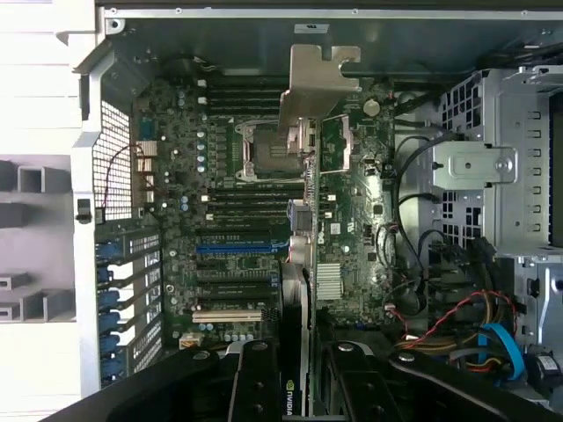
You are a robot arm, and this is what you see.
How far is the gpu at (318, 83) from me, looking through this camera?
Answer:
Approximately 111 mm
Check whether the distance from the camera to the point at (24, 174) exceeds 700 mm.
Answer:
No
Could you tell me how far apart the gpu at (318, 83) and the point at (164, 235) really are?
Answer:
Approximately 350 mm
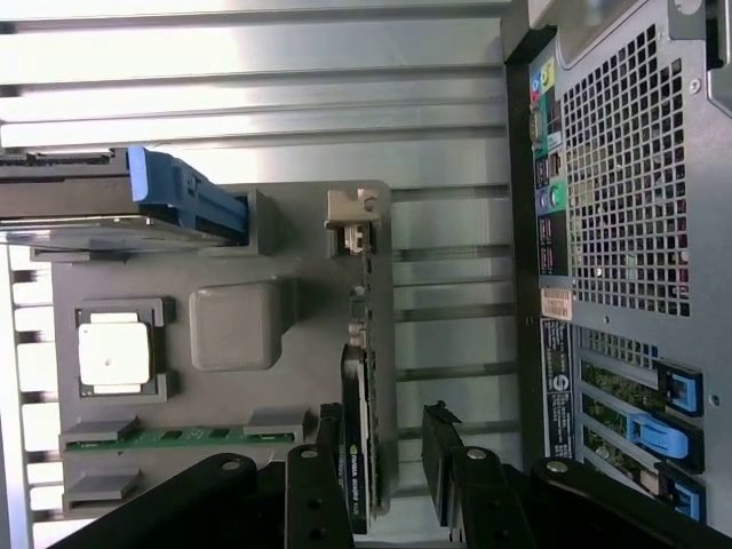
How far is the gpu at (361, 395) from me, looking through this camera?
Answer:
Approximately 218 mm
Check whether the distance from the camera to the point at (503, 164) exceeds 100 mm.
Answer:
Yes
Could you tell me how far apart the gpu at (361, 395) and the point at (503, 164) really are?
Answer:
Approximately 181 mm
